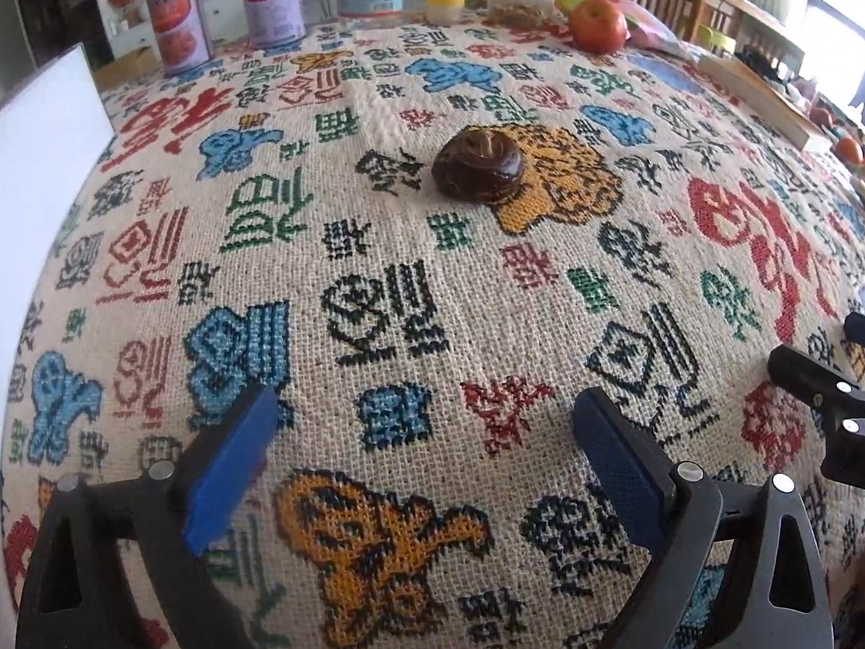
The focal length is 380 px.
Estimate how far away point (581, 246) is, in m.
0.15
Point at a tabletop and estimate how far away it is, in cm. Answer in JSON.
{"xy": [403, 271], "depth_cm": 14.4}
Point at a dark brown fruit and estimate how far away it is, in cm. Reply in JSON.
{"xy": [477, 166], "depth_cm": 15.3}
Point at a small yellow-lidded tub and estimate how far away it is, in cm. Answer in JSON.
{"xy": [445, 0], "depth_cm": 33.9}
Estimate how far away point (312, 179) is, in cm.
18.1
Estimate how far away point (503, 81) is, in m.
0.25
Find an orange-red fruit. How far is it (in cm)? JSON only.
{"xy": [597, 24], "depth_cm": 29.4}
